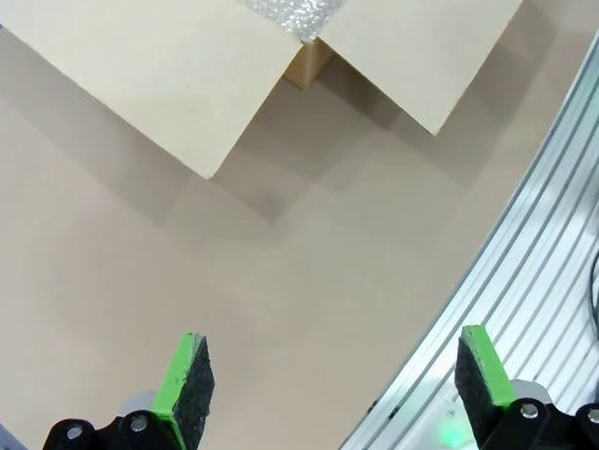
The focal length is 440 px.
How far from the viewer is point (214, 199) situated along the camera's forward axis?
40.1 centimetres

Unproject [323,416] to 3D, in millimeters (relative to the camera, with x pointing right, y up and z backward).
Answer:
(20, -178, -387)

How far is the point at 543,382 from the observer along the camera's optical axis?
529 mm

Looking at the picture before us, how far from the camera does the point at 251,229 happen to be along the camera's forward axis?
400 mm

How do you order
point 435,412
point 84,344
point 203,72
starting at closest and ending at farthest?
point 203,72 < point 84,344 < point 435,412

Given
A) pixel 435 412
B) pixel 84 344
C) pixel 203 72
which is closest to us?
pixel 203 72

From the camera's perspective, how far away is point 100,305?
39.2 centimetres

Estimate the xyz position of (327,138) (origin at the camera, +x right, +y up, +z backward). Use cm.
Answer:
(2.5, 8.0, -40.7)

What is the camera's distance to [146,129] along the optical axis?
33.0 centimetres

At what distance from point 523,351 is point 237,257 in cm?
41.0

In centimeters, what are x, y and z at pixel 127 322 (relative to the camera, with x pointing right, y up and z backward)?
(-16.3, -9.1, -39.1)

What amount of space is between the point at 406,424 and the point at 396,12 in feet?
1.565

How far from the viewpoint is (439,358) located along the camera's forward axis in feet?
1.742

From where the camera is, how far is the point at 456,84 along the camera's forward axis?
325 mm

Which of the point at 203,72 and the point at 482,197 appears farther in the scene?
the point at 482,197

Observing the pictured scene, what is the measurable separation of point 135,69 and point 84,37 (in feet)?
0.211

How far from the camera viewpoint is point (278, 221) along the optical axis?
0.401m

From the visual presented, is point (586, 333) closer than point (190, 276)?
No

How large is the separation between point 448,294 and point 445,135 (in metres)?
0.153

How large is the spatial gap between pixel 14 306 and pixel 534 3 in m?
0.667

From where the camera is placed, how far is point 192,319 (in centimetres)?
39.3

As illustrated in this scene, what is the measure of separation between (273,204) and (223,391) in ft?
0.589

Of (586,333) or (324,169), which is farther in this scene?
(586,333)
